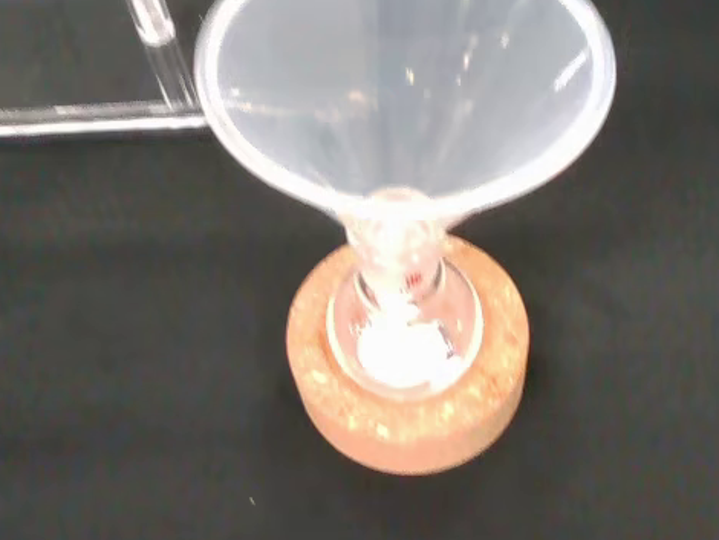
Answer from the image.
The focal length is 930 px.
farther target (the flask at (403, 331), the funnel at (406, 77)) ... The flask.
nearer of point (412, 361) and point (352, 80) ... Point (352, 80).
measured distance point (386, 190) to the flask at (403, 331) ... 5.3 centimetres.
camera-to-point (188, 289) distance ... 35.3 centimetres.
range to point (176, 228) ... 36.9 centimetres.
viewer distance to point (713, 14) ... 40.5 centimetres.
